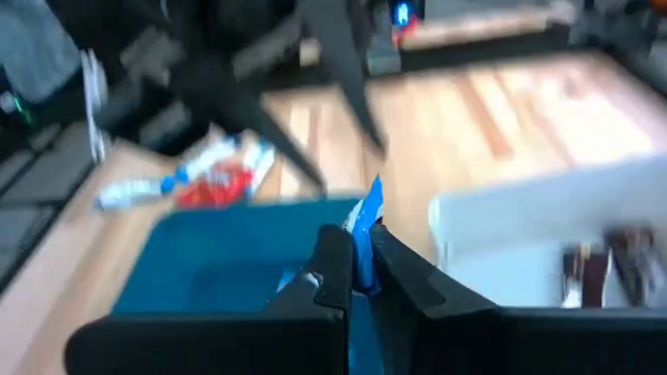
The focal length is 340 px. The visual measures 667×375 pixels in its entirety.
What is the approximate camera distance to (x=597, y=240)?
10.94 inches

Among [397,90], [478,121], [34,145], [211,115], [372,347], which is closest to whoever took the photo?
[211,115]

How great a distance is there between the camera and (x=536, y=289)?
259 millimetres

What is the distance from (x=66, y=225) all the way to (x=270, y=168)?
249 millimetres

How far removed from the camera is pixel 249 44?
16.9cm

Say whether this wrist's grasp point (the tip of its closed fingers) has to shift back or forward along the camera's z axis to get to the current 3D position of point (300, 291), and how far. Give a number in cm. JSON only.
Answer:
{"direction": "back", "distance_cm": 4.5}

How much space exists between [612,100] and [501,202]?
0.958 feet

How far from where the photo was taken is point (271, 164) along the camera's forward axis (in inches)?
16.33

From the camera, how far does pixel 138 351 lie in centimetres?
3.4

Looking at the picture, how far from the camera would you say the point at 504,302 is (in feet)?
0.839

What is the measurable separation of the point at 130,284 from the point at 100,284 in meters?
0.118

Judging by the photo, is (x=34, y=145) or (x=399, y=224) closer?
(x=399, y=224)

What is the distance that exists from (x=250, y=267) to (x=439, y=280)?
0.270 m

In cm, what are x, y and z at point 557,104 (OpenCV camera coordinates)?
(28.2, -10.0, 41.9)

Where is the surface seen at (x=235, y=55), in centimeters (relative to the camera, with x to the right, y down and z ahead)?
(-4.9, -6.5, 17.0)

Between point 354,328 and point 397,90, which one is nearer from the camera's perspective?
point 354,328

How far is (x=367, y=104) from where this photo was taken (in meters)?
0.145

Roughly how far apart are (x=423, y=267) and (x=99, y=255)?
1.278 ft

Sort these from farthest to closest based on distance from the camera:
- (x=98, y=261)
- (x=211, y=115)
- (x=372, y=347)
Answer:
(x=98, y=261) > (x=372, y=347) > (x=211, y=115)

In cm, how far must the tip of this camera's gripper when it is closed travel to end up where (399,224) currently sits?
22.6

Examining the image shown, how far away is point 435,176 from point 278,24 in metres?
0.250

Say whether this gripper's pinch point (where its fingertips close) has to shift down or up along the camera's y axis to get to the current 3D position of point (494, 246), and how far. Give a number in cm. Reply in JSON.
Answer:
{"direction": "down", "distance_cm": 3.3}

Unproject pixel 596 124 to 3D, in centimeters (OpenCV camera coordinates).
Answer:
(30.3, -6.9, 38.3)

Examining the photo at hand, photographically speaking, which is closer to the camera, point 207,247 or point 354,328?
point 354,328

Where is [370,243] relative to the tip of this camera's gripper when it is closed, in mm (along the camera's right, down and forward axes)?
(0, -3, -17)

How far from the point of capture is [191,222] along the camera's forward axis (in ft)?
0.967

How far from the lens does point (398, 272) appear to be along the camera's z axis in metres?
0.073
